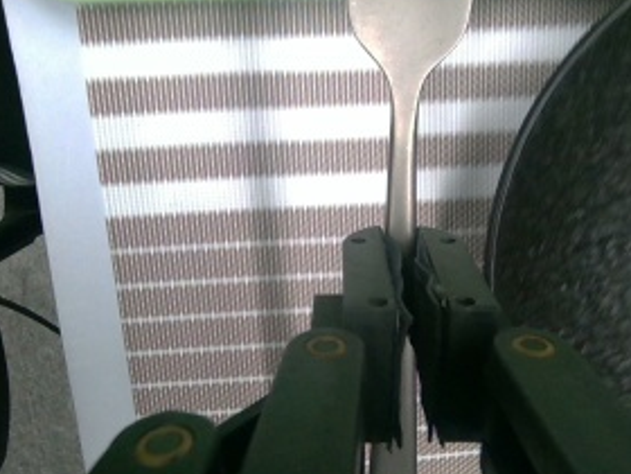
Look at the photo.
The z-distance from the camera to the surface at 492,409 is 7.0 cm.
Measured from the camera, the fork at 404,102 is 9.0 cm away.
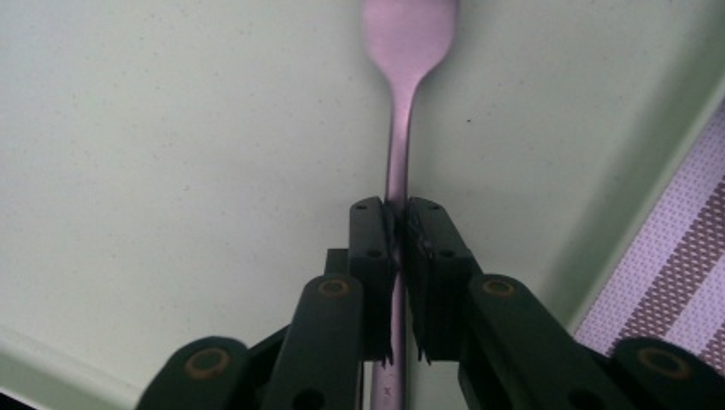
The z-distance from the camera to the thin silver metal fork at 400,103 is 9.6 cm.
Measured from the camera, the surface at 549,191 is 10.8 cm away.
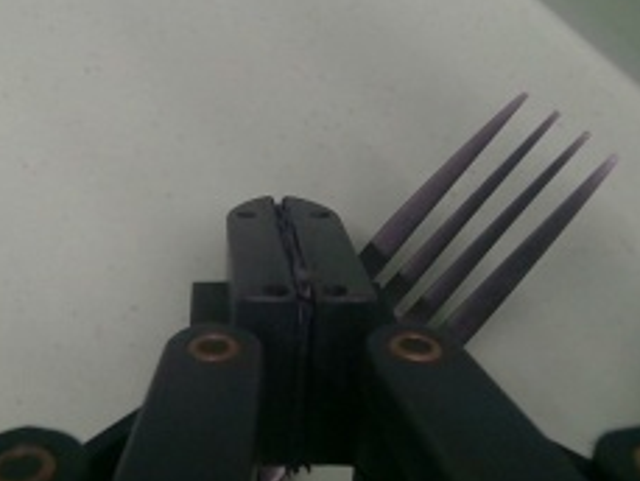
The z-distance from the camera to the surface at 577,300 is 12.1 cm.
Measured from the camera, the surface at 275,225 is 9.3 cm away.
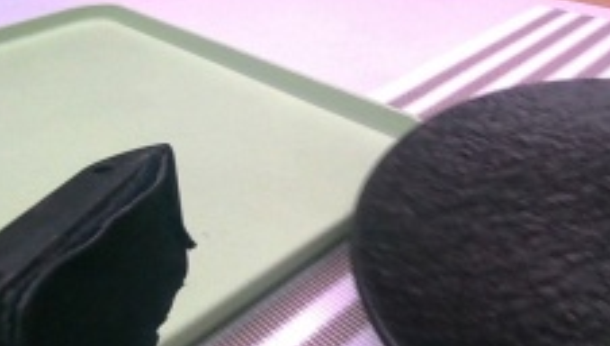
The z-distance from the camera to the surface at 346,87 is 34.7 cm.
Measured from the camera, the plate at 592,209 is 21.1 cm away.
